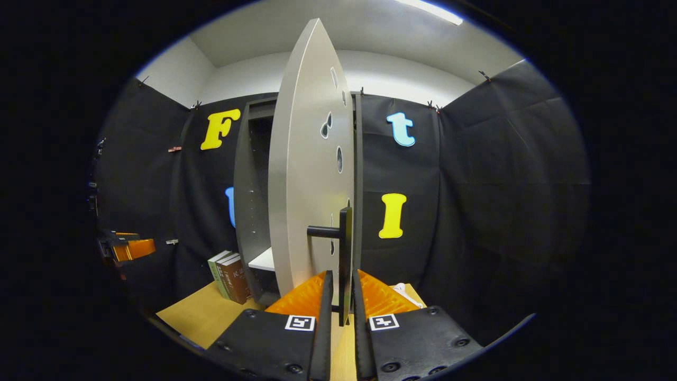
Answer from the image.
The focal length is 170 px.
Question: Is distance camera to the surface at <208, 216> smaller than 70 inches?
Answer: yes

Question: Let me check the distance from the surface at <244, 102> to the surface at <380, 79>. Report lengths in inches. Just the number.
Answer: 40.1

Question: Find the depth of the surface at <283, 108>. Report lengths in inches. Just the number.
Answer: 4.7

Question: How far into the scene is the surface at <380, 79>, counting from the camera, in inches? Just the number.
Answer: 40.4

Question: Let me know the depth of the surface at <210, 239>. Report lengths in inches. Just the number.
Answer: 28.8

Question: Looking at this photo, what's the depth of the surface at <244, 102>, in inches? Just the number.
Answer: 28.6

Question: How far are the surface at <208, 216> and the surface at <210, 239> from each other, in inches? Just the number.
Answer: 6.3

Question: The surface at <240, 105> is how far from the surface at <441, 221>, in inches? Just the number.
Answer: 59.3

